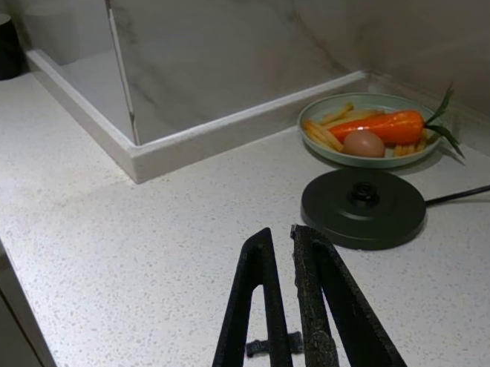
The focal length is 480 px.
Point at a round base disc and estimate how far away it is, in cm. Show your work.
Position in the image: (361, 204)
Edges: (302, 204), (424, 214)
Span in pixels = sqrt((424 - 302)^2 + (214 - 204)^2) = 122 px
Real span ≈ 13.8 cm
Distance from the camera = focal length * real span / span in pixels = 480 * 13.8 / 122 = 54.3 cm
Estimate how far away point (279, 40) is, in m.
0.66
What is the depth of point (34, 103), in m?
0.83
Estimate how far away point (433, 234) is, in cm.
53.1
